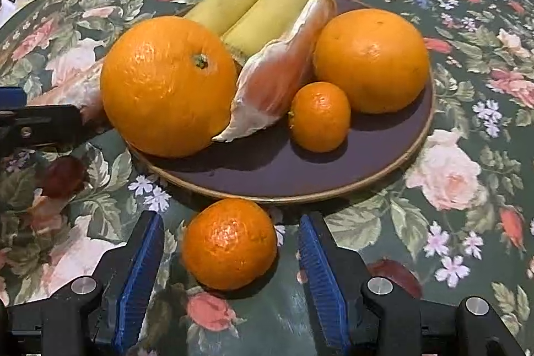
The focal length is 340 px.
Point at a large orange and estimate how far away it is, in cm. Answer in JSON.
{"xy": [170, 75], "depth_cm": 13.4}
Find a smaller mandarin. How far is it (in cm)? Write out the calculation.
Pixel: (319, 114)
Opposite edges: (319, 81), (319, 152)
Apparent span = 152 - 81 = 71 px
Actual span ≈ 3.3 cm
Distance = focal length · actual span / apparent span = 340 · 3.3 / 71 = 15.8 cm
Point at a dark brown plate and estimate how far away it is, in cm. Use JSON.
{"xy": [261, 167], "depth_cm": 16.2}
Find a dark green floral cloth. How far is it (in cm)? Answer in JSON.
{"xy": [515, 206], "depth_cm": 12.9}
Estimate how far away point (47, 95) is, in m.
0.18
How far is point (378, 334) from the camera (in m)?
0.06
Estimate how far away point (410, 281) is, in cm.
10.9
